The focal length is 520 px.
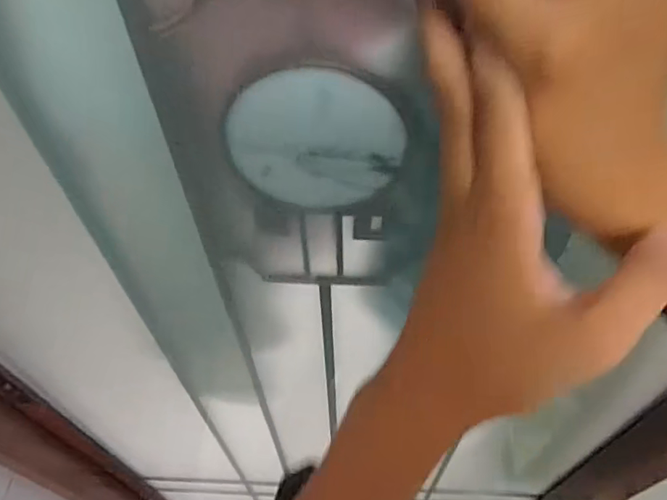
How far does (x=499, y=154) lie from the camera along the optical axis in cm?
19.1

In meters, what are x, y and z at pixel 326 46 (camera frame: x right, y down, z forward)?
(-0.003, -0.097, 0.248)

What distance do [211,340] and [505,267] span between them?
0.371 meters

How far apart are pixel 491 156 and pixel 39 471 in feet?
2.405

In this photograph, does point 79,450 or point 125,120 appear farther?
point 79,450

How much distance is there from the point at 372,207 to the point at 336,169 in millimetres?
37

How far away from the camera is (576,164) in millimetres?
202

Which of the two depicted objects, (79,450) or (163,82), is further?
(79,450)

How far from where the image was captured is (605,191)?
204 mm

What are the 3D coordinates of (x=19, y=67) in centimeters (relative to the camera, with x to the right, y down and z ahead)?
(-16.0, -9.3, 26.4)

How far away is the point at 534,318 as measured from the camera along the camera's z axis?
181 millimetres

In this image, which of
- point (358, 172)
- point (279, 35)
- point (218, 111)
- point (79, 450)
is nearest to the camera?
point (279, 35)

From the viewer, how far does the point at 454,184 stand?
20.7cm

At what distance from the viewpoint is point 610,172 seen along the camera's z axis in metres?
0.203

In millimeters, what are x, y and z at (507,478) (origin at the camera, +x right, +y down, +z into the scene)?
(427, 561, 1276)

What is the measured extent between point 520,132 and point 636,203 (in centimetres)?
5.9

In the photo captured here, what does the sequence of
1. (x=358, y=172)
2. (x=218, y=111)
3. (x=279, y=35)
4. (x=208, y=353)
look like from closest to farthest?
(x=279, y=35) → (x=218, y=111) → (x=358, y=172) → (x=208, y=353)

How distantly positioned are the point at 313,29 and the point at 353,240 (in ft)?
0.482

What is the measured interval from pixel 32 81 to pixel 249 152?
0.385ft

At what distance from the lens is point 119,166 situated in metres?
0.335

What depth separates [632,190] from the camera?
0.204 meters

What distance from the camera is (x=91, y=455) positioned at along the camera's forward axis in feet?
2.476
